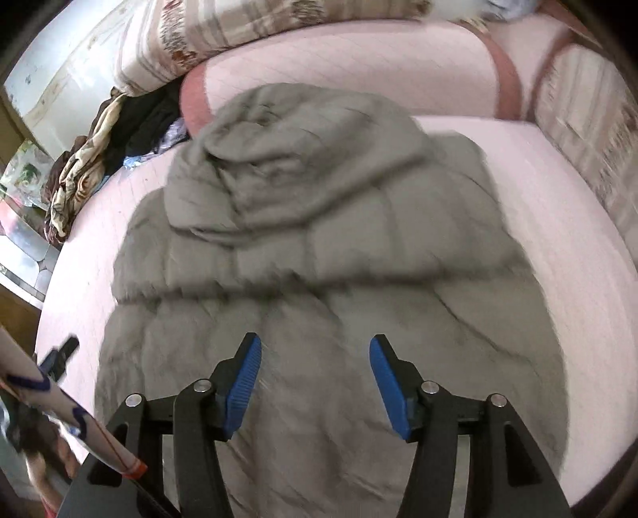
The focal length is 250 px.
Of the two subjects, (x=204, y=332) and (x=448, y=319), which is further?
(x=204, y=332)

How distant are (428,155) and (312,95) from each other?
0.163 m

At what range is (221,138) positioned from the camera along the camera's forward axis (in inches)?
7.84

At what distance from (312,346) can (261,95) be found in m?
0.291

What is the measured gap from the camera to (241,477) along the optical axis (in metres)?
0.132

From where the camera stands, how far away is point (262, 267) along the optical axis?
0.648 feet

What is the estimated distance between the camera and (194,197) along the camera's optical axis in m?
0.208

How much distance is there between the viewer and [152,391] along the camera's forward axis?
0.182 meters

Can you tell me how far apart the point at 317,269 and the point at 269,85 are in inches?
10.14

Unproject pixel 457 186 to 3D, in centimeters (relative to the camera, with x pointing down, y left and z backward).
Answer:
(-8.2, -13.1, -18.7)

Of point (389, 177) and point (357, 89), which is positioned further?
point (357, 89)

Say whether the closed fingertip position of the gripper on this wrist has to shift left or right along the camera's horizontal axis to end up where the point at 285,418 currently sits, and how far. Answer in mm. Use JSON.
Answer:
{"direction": "left", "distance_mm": 23}

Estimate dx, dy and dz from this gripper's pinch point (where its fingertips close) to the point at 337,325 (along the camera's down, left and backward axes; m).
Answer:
(0.002, -0.016, -0.057)

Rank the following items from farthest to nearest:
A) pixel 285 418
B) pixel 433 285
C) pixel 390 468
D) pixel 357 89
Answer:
pixel 357 89, pixel 433 285, pixel 285 418, pixel 390 468

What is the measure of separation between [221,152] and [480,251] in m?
0.248

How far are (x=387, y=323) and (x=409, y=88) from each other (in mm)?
454

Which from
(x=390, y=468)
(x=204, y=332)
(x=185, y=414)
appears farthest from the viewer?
(x=204, y=332)

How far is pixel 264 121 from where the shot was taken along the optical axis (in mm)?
219

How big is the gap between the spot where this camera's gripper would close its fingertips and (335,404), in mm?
59

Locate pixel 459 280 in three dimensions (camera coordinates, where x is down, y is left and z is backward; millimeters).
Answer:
(4, -121, -181)

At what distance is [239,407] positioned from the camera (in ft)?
0.247

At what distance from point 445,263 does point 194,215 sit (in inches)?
8.76

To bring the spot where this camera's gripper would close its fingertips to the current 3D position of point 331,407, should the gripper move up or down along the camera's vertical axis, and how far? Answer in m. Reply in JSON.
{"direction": "down", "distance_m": 0.055}

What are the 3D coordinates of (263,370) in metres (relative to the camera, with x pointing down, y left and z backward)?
(0.076, 0.041, -0.181)

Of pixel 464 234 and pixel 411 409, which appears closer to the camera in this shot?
pixel 411 409

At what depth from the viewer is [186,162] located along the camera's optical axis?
0.724 ft

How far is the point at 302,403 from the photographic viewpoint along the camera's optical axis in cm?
15.8
